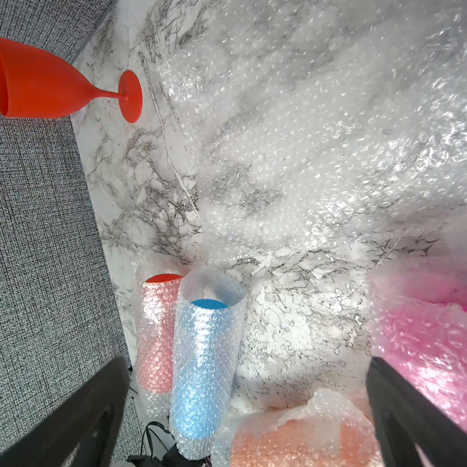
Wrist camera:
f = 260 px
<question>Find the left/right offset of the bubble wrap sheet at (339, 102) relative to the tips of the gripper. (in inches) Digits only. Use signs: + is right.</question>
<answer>+3</answer>
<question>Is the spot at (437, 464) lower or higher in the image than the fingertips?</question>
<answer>lower</answer>
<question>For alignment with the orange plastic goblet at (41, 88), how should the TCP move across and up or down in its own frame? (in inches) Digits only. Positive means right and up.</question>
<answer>-10, +3</answer>
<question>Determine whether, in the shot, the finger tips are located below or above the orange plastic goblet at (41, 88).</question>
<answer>below</answer>
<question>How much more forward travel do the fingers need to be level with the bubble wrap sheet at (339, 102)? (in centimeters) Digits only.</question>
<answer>19</answer>
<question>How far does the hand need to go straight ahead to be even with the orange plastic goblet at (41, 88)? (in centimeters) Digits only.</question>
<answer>29</answer>
